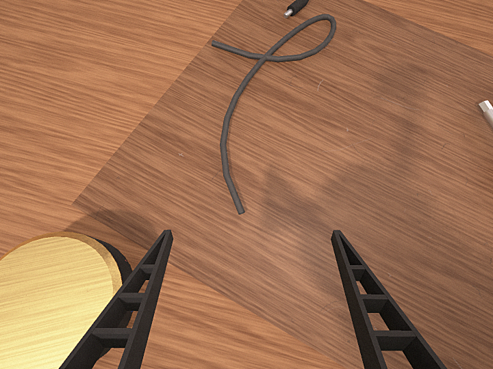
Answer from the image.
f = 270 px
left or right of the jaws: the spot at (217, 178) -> left
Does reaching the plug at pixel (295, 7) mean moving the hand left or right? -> right
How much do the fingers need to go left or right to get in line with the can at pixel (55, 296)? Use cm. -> left: 11.3 cm
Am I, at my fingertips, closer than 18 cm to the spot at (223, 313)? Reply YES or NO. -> YES
